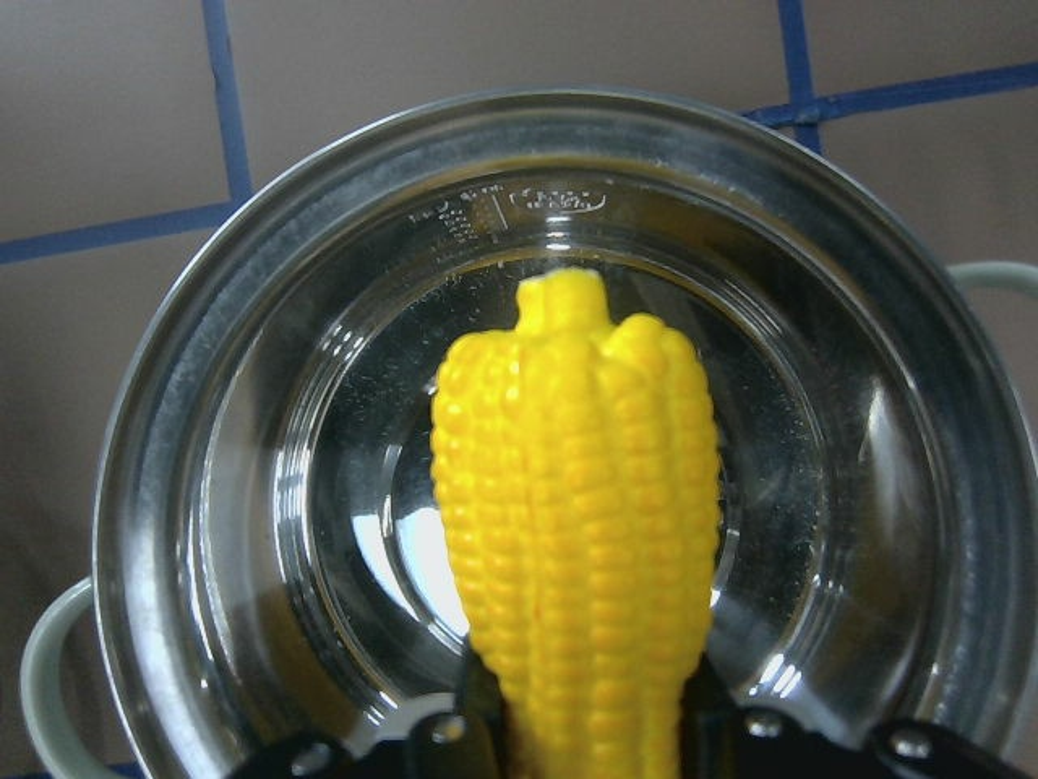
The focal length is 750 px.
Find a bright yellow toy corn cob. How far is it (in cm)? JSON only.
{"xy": [574, 437], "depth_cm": 11.1}
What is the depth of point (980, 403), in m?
0.183
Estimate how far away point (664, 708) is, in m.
0.121
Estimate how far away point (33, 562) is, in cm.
32.6
